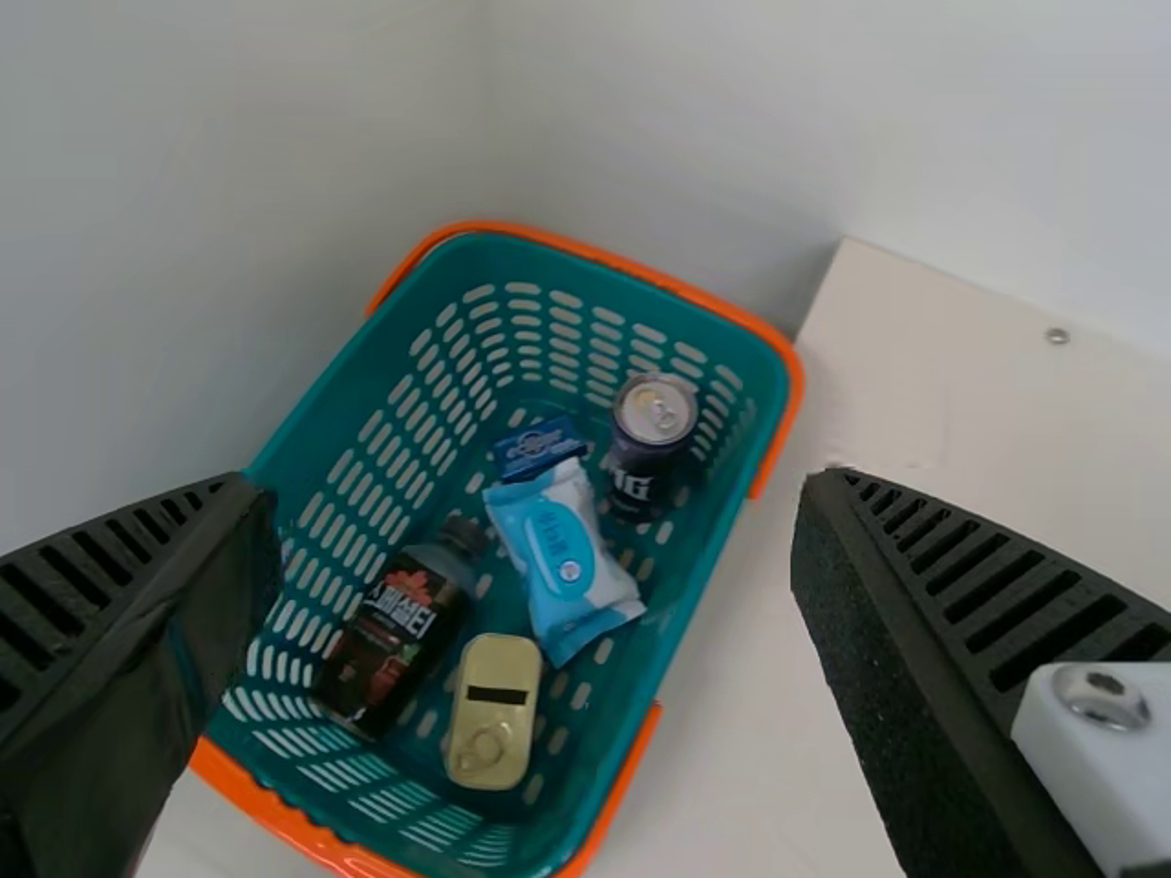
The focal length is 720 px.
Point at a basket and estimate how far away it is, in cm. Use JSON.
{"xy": [505, 328], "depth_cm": 57.6}
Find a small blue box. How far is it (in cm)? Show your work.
Location: (531, 449)
Endpoints: (497, 466), (575, 430)
Size in the image = √((575 - 497)² + (466 - 430)²) = 86 px
Real size ≈ 7.3 cm
Distance = focal length × real size / size in the image = 720 × 7.3 / 86 = 61.1 cm
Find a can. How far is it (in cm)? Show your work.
Location: (655, 410)
Endpoints: (612, 444), (687, 450)
Size in the image = √((687 - 612)² + (450 - 444)²) = 75 px
Real size ≈ 5.1 cm
Distance = focal length × real size / size in the image = 720 × 5.1 / 75 = 49.0 cm
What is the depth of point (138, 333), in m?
0.429
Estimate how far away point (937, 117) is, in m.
0.452
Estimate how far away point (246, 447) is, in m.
0.555
